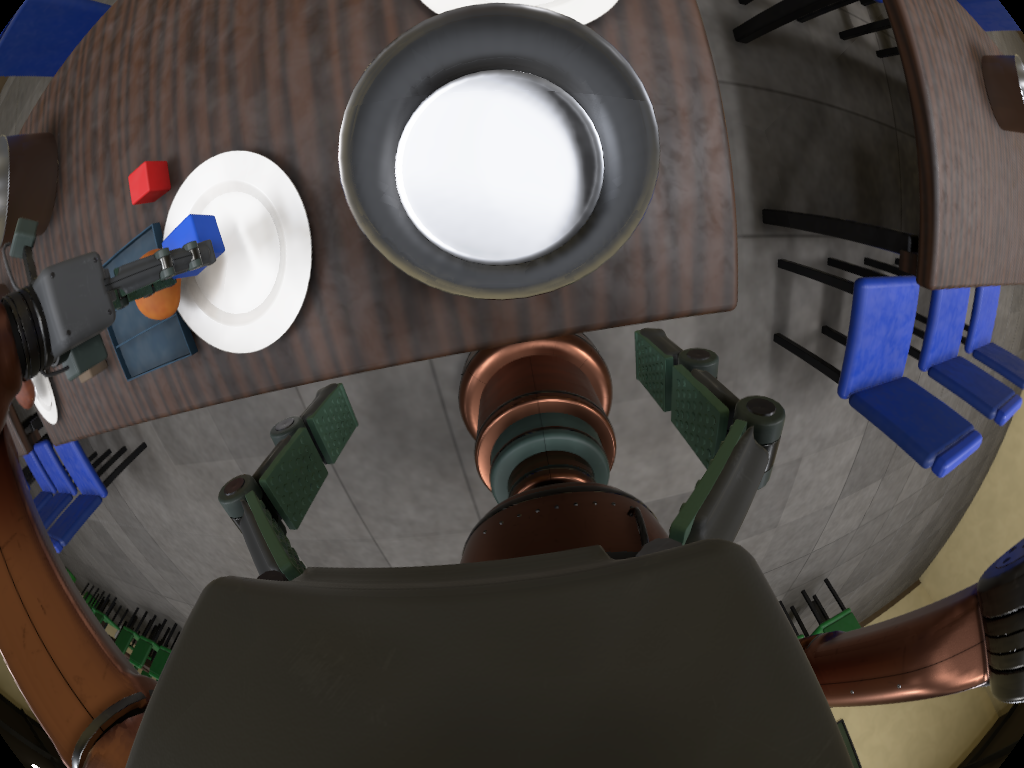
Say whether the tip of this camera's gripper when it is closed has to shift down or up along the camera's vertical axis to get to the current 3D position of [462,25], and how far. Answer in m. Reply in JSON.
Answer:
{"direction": "up", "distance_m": 0.285}

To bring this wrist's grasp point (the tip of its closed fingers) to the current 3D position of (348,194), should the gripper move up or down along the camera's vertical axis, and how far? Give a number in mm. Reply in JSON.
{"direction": "up", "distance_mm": 144}

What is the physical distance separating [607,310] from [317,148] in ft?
1.34

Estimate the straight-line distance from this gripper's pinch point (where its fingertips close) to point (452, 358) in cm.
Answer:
117.7

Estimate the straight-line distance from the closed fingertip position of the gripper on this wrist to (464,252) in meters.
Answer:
0.28

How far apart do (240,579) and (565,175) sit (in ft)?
1.41

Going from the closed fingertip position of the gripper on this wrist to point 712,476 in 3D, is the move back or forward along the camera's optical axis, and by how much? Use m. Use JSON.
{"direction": "back", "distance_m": 0.096}

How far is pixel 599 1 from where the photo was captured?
0.26m

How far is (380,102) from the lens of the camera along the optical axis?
0.25 metres

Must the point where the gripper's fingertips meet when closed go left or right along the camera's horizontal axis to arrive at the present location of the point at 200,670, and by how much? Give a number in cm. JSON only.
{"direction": "left", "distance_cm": 3.3}

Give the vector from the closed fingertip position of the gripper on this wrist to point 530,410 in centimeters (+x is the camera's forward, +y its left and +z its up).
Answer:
(71.8, -5.5, -6.5)

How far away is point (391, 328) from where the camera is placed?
17.59 inches

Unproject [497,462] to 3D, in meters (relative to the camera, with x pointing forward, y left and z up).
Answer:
(0.845, 0.033, -0.180)

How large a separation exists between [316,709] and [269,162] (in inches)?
19.78

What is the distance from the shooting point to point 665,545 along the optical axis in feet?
0.17

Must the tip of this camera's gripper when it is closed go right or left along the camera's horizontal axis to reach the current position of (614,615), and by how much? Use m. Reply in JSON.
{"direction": "right", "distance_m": 0.023}

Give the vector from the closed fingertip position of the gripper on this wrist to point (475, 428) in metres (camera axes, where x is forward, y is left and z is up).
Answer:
(1.057, 0.109, -0.149)

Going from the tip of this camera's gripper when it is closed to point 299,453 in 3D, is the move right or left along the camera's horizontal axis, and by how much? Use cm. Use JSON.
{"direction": "left", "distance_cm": 6.9}

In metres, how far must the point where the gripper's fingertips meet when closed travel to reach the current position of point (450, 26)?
0.28

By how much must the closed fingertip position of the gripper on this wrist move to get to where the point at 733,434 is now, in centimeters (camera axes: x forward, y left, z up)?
(-8.5, -6.9, -1.5)
